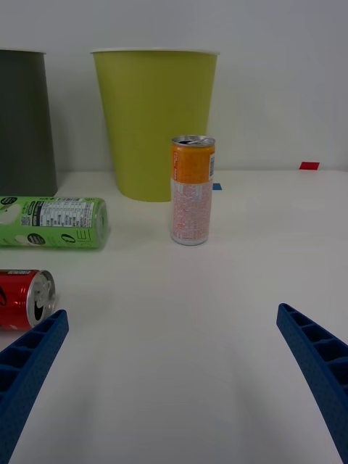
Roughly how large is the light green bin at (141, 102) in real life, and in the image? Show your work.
Physical span ≈ 22.8 cm
Opposite edges: (155, 48), (155, 201)
Span in pixels = 201 - 48 = 153 px
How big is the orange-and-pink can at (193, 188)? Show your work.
Physical span ≈ 13.9 cm
Opposite edges: (193, 135), (193, 244)
Span in pixels = 244 - 135 = 109 px
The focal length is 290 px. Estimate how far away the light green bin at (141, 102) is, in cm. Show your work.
Distance = focal length * physical span / span in pixels = 290 * 22.8 / 153 = 43.2 cm
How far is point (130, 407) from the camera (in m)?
0.201
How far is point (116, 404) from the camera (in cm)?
20.2
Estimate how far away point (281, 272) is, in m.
0.335
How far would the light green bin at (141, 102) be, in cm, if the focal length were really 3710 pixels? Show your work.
Distance = focal length * physical span / span in pixels = 3710 * 22.8 / 153 = 552.9 cm
